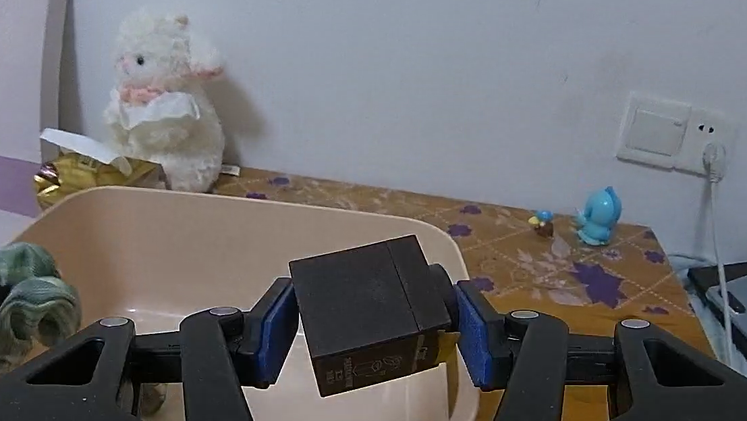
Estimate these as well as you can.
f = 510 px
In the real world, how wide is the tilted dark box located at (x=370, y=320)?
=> approximately 1.6 in
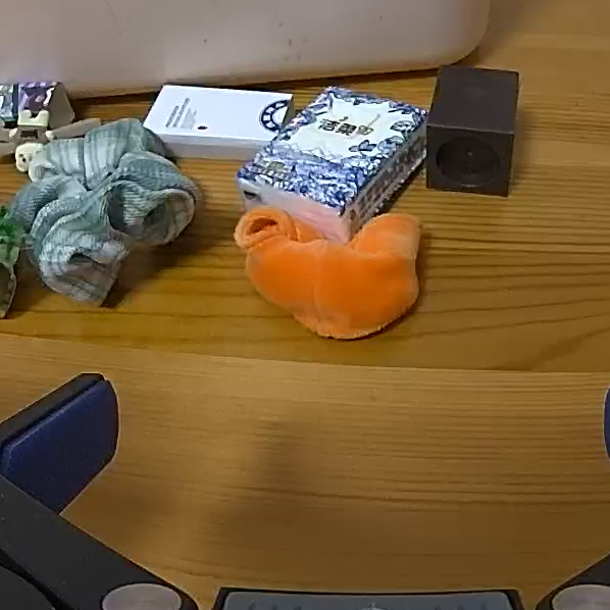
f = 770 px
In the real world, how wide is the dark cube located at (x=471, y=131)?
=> approximately 1.2 in
